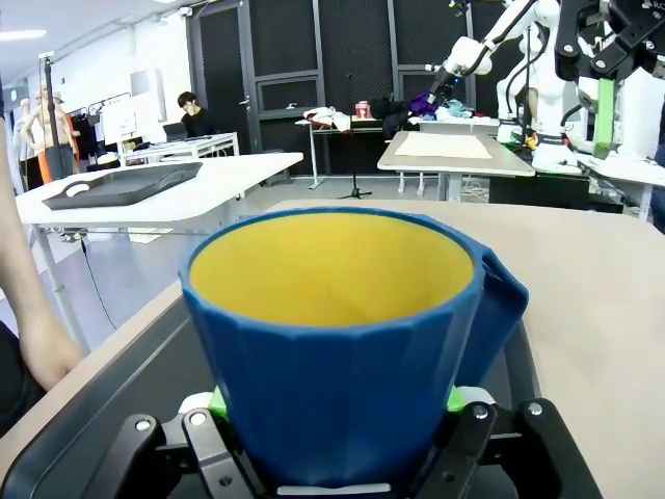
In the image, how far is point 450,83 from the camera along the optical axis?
144.5 cm

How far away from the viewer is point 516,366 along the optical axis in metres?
0.203

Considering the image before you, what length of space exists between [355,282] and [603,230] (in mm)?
450

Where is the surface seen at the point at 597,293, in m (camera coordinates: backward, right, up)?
(-0.279, 0.240, -0.034)

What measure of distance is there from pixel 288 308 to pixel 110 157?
170.12 inches

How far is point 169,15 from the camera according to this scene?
4.175 m

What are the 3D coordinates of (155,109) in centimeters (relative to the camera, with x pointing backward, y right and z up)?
(-370.1, -199.0, 165.2)

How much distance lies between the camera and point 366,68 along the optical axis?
4136 millimetres

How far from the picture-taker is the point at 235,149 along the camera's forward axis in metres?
4.162

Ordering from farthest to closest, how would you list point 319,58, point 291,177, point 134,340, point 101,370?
1. point 291,177
2. point 319,58
3. point 134,340
4. point 101,370

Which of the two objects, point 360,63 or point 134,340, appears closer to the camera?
point 134,340

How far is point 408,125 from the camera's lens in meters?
3.580

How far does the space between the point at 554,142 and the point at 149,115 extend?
13.016ft

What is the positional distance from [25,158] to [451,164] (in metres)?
4.692

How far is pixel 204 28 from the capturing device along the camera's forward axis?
170.48 inches

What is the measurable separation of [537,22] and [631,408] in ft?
5.445

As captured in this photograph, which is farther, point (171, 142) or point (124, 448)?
point (171, 142)

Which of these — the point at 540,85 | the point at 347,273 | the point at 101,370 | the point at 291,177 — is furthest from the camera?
the point at 291,177

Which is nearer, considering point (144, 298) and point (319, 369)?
point (319, 369)

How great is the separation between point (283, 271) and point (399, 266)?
1.55 inches

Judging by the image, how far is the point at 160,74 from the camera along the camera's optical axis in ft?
14.752

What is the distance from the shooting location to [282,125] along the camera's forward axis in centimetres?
459.1

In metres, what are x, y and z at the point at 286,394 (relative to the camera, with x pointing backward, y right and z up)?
(-0.069, -0.009, -0.027)
